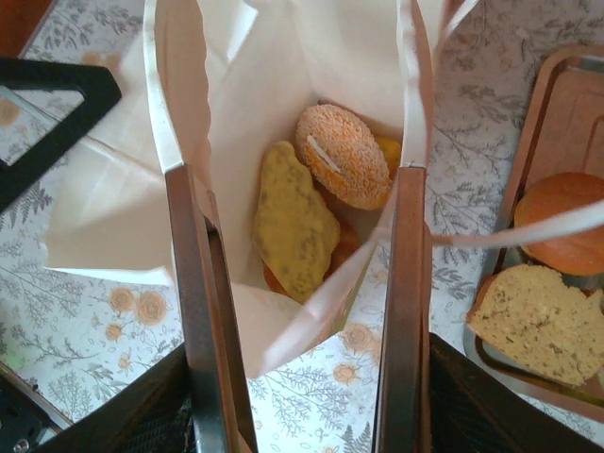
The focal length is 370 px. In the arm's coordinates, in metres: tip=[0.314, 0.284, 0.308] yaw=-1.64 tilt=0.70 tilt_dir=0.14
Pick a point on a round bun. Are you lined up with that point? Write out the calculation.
Round bun: pixel (578, 254)
Spot straight below the gripper: (360, 318)
Error right in the image ≈ 0.191 m
Error up in the image ≈ 0.051 m
Image right, in the arm's axes = (cos(yaw), sin(yaw)) = (cos(-1.64), sin(-1.64)) = (-0.069, -0.998)
Image up, in the arm's axes = (-sin(yaw), cos(yaw)) = (0.998, -0.069)
Move = error right × image right + error up × image up = 0.191 × (-0.069, -0.998) + 0.051 × (0.998, -0.069) = (0.038, -0.194) m
Target = tip + move = (0.314, 0.284) + (0.038, -0.194) = (0.352, 0.090) m
Distance to move = √(0.038² + (-0.194)²) = 0.198 m
Lined up (within 0.02 m)? 0.198 ≥ 0.02, so no
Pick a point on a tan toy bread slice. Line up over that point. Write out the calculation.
Tan toy bread slice: pixel (540, 321)
Spot straight below the gripper: (360, 318)
Error right in the image ≈ 0.161 m
Error up in the image ≈ -0.005 m
Image right, in the arm's axes = (cos(yaw), sin(yaw)) = (cos(-1.64), sin(-1.64)) = (-0.069, -0.998)
Image up, in the arm's axes = (-sin(yaw), cos(yaw)) = (0.998, -0.069)
Move = error right × image right + error up × image up = 0.161 × (-0.069, -0.998) + (-0.005) × (0.998, -0.069) = (-0.016, -0.160) m
Target = tip + move = (0.314, 0.284) + (-0.016, -0.160) = (0.298, 0.124) m
Distance to move = √((-0.016)² + (-0.160)²) = 0.161 m
Lined up to begin with (within 0.02 m)? 0.161 ≥ 0.02, so no
